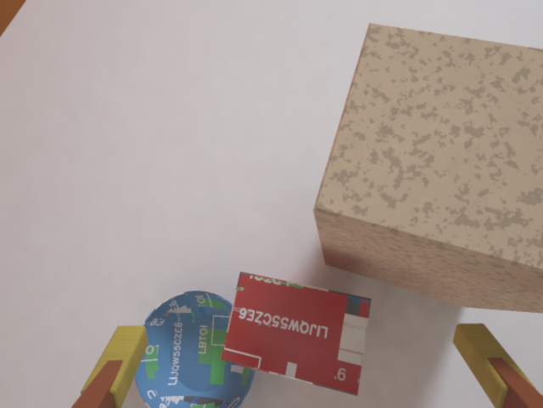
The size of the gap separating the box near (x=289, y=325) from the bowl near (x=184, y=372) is 0.4 cm.
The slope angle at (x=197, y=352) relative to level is 0°.
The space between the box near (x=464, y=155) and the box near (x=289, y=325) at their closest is 1.8 cm.
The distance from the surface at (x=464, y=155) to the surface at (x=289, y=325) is 10.6 cm.
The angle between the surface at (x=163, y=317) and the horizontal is 52°.
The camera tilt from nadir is 17°.
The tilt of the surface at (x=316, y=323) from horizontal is 0°.
